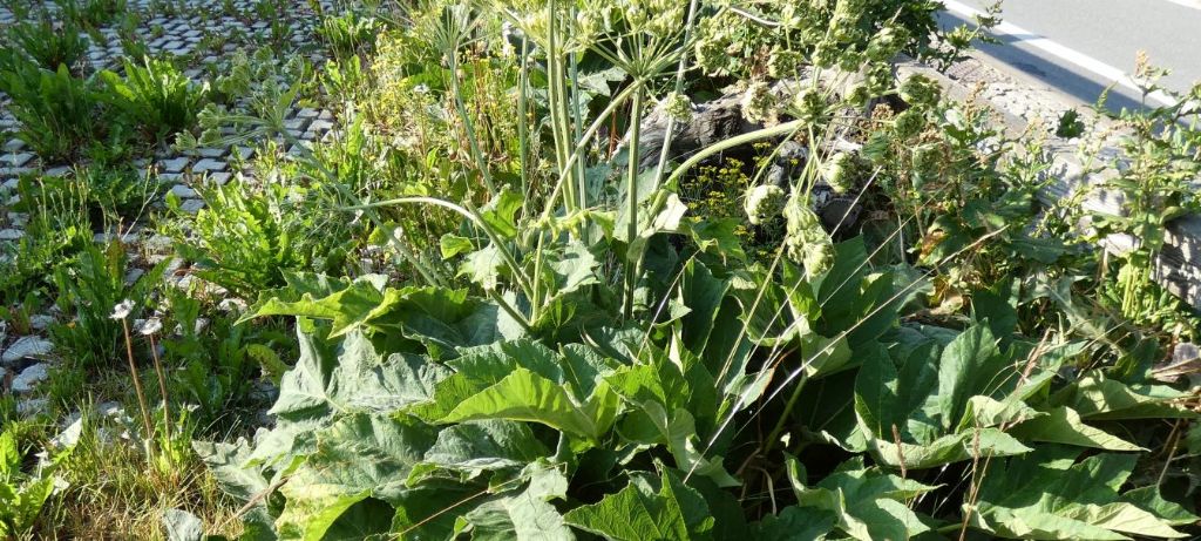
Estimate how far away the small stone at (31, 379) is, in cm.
316.4
